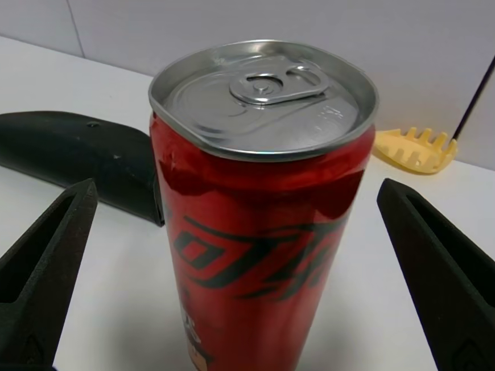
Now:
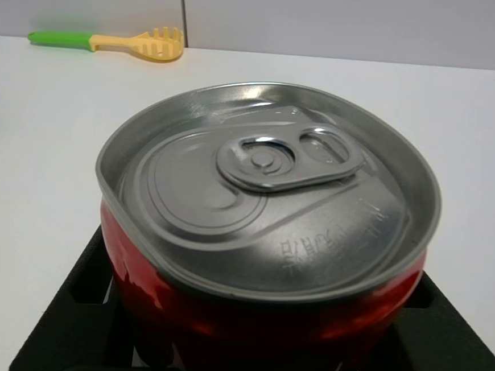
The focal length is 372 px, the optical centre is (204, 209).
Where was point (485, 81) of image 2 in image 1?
out of view
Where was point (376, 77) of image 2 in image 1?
out of view
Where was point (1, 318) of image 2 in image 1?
out of view
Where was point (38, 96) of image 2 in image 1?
hidden
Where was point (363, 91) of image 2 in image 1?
out of view
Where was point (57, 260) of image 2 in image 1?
out of view
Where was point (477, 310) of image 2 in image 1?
out of view
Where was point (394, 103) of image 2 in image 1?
out of view
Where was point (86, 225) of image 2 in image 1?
out of view
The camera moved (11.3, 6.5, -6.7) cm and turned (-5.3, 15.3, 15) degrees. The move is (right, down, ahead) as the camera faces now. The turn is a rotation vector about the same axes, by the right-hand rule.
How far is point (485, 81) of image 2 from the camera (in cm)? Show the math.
Same point in image 1: out of view, so can't triangulate
Estimated depth ≈ 35.4 cm
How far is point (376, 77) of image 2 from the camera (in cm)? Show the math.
Same point in image 1: out of view, so can't triangulate
Estimated depth ≈ 36.6 cm
